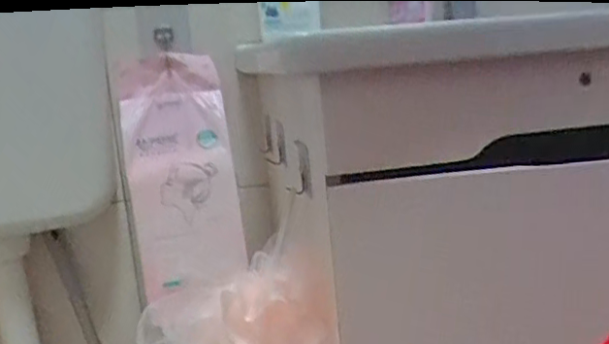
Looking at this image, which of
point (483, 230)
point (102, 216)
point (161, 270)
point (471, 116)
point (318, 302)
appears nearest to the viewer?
point (471, 116)

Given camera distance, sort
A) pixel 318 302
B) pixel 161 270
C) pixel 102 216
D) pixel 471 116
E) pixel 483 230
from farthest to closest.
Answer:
pixel 102 216, pixel 161 270, pixel 483 230, pixel 318 302, pixel 471 116

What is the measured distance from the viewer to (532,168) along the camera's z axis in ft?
1.808

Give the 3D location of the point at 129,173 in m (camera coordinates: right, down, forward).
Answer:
(-0.255, 0.002, 0.881)

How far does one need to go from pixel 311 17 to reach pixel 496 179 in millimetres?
441

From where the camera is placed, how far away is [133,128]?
89.2 cm

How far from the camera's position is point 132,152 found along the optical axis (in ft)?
2.907

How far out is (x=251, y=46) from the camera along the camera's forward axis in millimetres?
901

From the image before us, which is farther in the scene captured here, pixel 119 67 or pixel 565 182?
pixel 119 67

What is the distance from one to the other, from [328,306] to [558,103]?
0.317 meters

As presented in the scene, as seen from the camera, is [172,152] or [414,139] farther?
[172,152]

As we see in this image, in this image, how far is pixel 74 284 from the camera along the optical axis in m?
0.925

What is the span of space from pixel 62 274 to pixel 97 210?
0.109 m

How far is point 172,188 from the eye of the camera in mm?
876

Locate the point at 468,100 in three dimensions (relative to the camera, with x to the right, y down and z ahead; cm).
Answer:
(13.6, -5.9, 50.2)

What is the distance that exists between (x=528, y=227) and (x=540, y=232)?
25 millimetres

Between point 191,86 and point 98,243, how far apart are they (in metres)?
0.288

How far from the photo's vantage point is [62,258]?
91.5 centimetres

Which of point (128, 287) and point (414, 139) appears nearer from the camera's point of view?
point (414, 139)

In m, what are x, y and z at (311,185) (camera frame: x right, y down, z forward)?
(0.008, 0.014, 0.633)

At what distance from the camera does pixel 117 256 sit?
96.5cm

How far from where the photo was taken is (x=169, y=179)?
87.8cm

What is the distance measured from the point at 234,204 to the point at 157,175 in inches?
4.72
